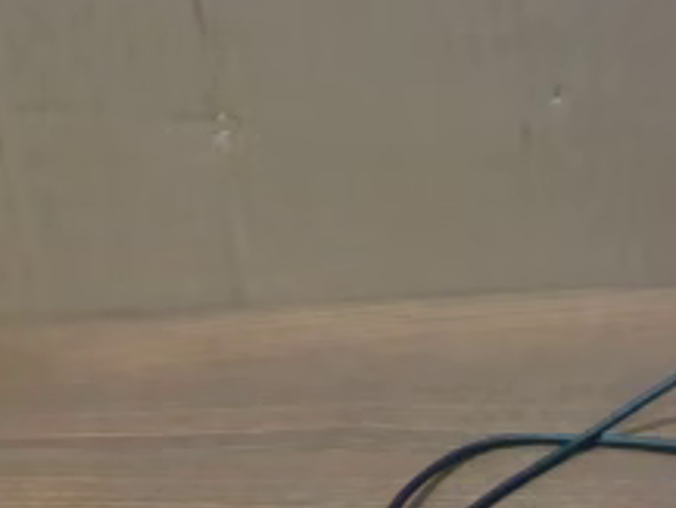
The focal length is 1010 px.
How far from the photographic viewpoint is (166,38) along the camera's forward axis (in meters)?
0.606

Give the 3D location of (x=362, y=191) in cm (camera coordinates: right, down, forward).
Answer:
(1.2, -3.6, 62.2)

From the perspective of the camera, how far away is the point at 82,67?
61.9 cm

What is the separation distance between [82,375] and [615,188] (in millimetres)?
321

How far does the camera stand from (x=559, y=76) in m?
0.586

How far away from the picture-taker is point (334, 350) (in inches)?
22.96

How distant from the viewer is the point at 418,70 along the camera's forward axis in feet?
1.948

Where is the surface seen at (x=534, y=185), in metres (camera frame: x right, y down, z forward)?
(0.107, -0.037, 0.607)

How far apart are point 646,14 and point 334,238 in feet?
0.673

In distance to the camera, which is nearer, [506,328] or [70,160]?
[506,328]

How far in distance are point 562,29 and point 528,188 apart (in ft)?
0.288

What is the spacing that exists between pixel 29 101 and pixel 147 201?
0.323 ft

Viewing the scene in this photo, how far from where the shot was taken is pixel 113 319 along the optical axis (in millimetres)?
665

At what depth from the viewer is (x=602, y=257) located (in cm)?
61.5

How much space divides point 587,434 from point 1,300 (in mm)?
405

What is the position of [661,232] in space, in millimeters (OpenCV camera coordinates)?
(176, -10, 606)

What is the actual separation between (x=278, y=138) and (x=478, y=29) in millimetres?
126

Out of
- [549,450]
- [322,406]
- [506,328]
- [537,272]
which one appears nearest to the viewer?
[549,450]

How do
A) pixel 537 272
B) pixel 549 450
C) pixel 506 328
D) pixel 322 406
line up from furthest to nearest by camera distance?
pixel 537 272
pixel 506 328
pixel 322 406
pixel 549 450

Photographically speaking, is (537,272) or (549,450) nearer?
(549,450)

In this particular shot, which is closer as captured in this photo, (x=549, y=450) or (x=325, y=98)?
(x=549, y=450)

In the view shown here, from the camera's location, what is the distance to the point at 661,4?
1.864 ft

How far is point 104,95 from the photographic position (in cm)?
62.2
